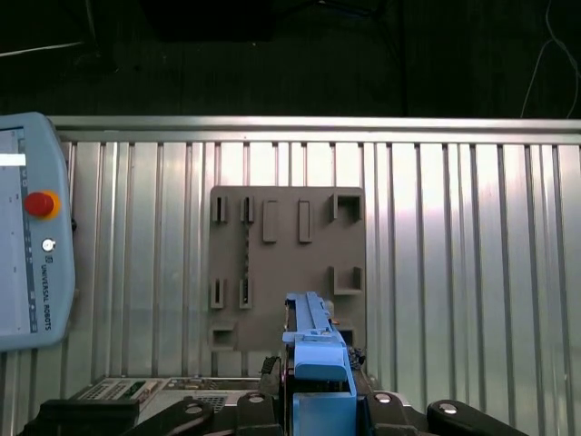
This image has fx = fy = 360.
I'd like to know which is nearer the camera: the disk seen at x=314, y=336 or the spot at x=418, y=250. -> the disk seen at x=314, y=336
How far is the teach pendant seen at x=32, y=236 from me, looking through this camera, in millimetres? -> approx. 442 millimetres
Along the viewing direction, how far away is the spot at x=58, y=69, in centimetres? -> approx. 130.4 centimetres
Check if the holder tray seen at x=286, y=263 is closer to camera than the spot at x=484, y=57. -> yes
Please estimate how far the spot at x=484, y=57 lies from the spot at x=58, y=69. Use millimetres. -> approx. 1592 millimetres
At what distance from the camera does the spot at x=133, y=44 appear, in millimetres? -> approx. 1315 millimetres
